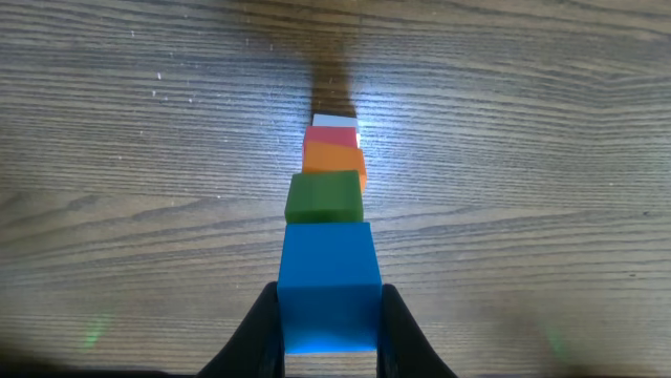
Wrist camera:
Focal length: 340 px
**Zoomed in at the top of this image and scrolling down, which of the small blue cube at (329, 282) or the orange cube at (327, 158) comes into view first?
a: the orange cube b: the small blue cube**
a: the orange cube

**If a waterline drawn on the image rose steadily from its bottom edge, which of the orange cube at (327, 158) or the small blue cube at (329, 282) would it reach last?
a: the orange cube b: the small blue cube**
a: the orange cube

